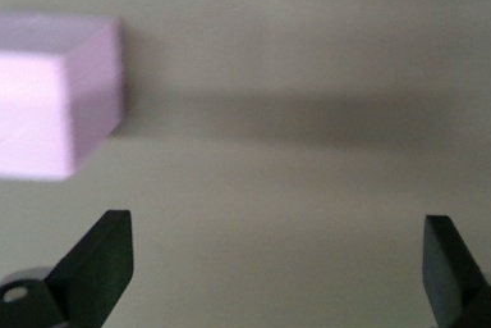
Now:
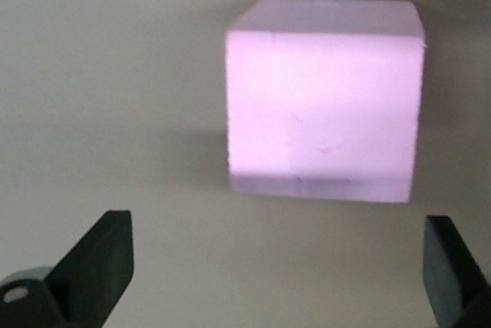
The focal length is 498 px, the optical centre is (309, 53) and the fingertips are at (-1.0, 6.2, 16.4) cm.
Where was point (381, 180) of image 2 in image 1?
[45, 159]
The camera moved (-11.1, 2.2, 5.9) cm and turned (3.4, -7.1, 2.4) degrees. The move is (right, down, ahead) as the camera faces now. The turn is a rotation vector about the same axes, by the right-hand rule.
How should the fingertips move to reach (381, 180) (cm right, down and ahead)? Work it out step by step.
Same point in image 1: (45, 159)
Lens distortion: small
Corrected for the turn = (45, 159) rotated by (-3.4, 7.1, -2.4) degrees = (121, 193)
Shift in x = 121 - 381 = -260 px
Pixels from centre = 121 - 309 = -188 px
Depth = (focal length · move right - pixels from centre · move ahead) / shift = (498 · (-11.1) - (-188) · 5.9) / (-260) = (-5527.8 - (-1109.2)) / (-260) = -4418.6 / (-260) = 17.0 cm
Right of the camera = (x - centre x) · depth / focal length = (381 - 309) · 17.0 / 498 = 2.5 cm
Down from the camera = (y - centre y) · depth / focal length = (180 - 53) · 17.0 / 498 = 4.3 cm
From the fingertips = (right, down, depth) - fingertips = (2.5, 4.3, 17.0) - (-1.0, 6.2, 16.4) = (3.5, -1.9, 0.6) cm
Would closing now pinch that exact spot? maybe
